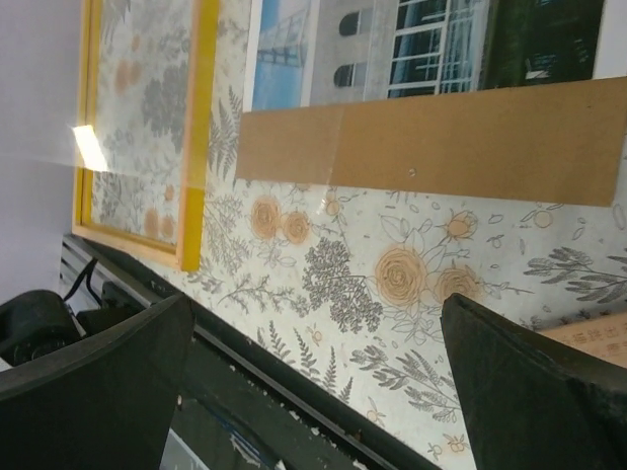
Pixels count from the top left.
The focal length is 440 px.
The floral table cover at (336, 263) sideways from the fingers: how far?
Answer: right: 0.015 m
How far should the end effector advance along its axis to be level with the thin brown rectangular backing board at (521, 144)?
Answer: approx. 0.116 m
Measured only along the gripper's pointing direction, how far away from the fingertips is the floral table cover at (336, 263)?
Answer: approx. 0.125 m
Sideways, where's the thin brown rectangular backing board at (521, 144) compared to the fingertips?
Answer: right: 0.112 m
